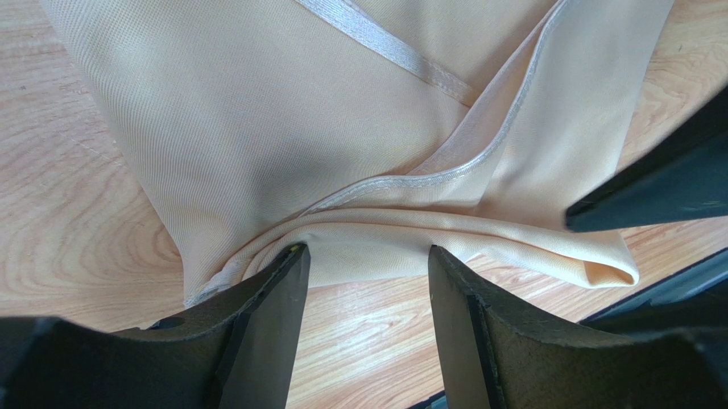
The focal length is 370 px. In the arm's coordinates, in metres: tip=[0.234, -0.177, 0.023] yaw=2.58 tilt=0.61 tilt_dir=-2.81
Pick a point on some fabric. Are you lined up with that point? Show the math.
Fabric: at (294, 144)
Where the gripper would land if lowered vertically: (361, 247)
Gap right in the image ≈ -0.023 m
Gap up in the image ≈ 0.044 m
Image right, in the arm's axes = (cos(yaw), sin(yaw)) = (cos(2.58), sin(2.58)) = (-0.846, 0.533)
Image up, in the arm's axes = (-sin(yaw), cos(yaw)) = (-0.533, -0.846)
Move = gap right × image right + gap up × image up = -0.023 × (-0.846, 0.533) + 0.044 × (-0.533, -0.846) = (-0.004, -0.049) m
Target = tip + move = (0.234, -0.177) + (-0.004, -0.049) = (0.230, -0.226) m
Length of the move = √((-0.004)² + (-0.049)²) = 0.049 m
Lined up (within 0.02 m)? 0.049 ≥ 0.02, so no
